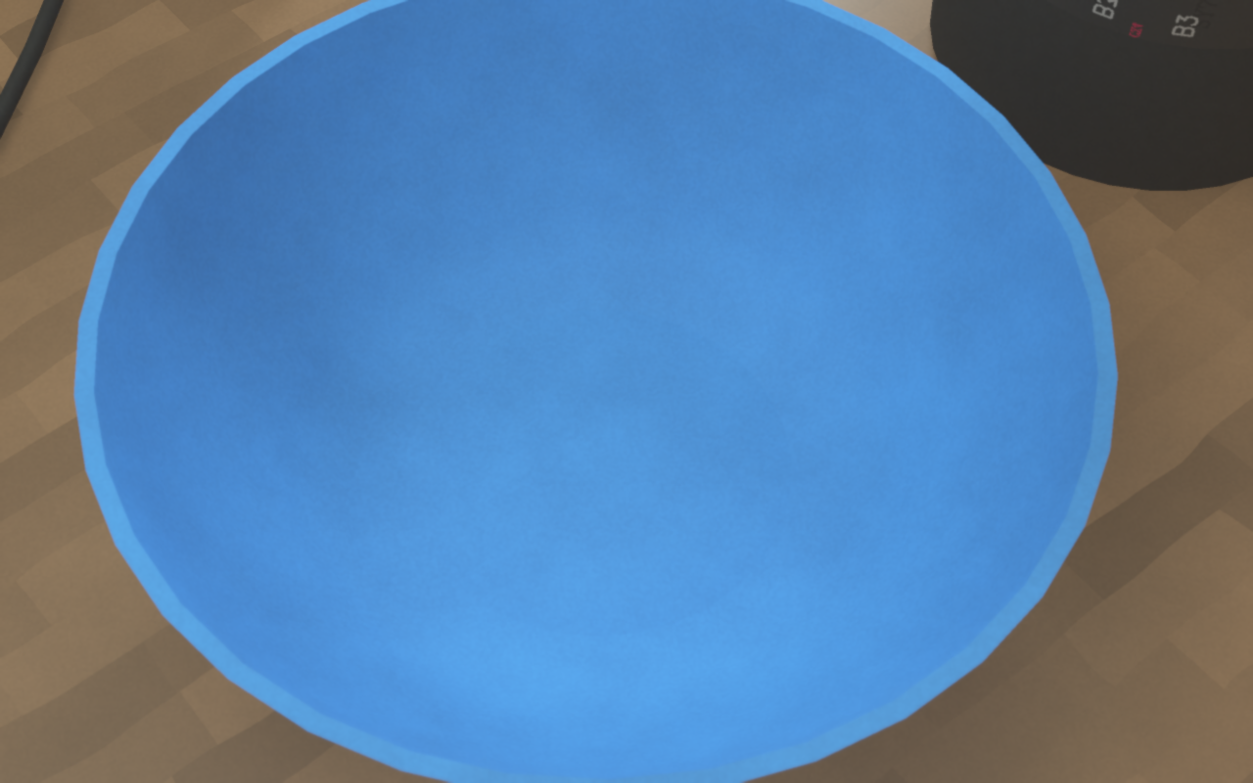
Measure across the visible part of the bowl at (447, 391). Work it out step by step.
Physical size ≈ 16.1 cm
Opposite edges: (74, 391), (1115, 391)
Apparent size = 1115 - 74 = 1041 px
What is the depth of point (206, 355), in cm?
31.4
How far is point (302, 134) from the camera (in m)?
0.33
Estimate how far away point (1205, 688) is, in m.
0.31
